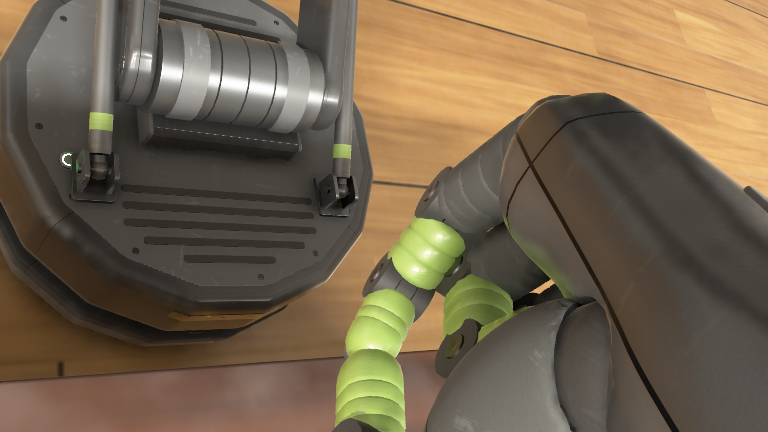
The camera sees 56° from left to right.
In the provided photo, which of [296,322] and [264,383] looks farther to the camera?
[296,322]

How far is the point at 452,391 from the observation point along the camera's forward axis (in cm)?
10.9

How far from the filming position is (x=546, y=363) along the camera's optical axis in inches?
3.82

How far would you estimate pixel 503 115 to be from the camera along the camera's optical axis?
5.777ft

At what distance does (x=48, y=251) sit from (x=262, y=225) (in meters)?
0.26

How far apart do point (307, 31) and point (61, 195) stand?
1.307 feet

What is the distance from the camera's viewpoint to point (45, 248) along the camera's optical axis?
851 millimetres

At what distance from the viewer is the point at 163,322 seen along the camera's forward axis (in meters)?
0.91

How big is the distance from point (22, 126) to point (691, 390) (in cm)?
87.8

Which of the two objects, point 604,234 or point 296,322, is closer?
point 604,234

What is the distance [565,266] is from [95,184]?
81.8 centimetres

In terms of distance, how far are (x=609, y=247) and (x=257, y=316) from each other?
0.88 meters

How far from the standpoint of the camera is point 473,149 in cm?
164.8

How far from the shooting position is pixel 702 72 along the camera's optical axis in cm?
249.3

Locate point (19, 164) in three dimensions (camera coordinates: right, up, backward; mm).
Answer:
(-409, 58, -813)

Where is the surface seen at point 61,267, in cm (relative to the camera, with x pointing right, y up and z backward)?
(-38.5, -6.1, -86.5)

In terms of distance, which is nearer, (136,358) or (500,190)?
(500,190)

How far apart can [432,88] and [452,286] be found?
1506 mm

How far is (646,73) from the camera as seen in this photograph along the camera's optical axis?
88.96 inches

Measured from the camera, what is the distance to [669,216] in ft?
0.32

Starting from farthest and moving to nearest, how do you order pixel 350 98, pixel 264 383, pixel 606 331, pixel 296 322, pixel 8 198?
pixel 296 322, pixel 350 98, pixel 8 198, pixel 264 383, pixel 606 331

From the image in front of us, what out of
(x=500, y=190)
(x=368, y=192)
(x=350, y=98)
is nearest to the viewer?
(x=500, y=190)

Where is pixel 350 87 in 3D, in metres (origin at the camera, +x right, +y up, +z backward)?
(-0.047, 0.179, -1.011)
